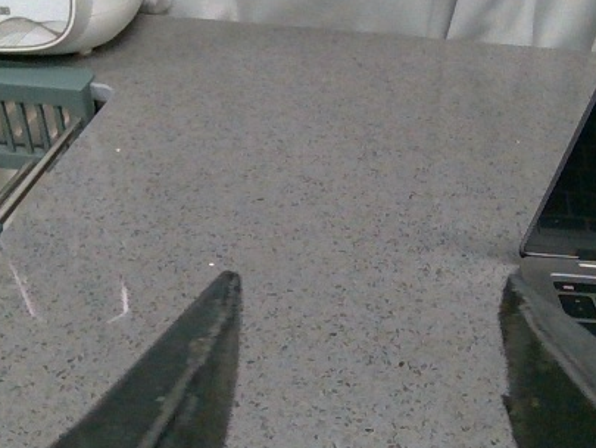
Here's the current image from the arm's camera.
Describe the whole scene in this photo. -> A speckled grey surface fills most of the view, with part of an open laptop at the right edge. At the upper left are a rounded white object and a grey-green slatted item, and pale fabric-like material hangs along the back. Two blurry dark gripper fingers reach in from the bottom.
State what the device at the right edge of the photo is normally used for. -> It is a laptop, normally used for computing tasks such as typing, browsing and running programs.
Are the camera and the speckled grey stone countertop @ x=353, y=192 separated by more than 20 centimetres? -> yes
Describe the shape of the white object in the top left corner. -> The visible part is rounded, with smoothly curved edges.
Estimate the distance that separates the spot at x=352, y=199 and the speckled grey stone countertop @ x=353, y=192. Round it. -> 1 centimetre
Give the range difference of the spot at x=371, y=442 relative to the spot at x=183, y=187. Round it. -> -14 centimetres
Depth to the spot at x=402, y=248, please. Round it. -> 35 centimetres
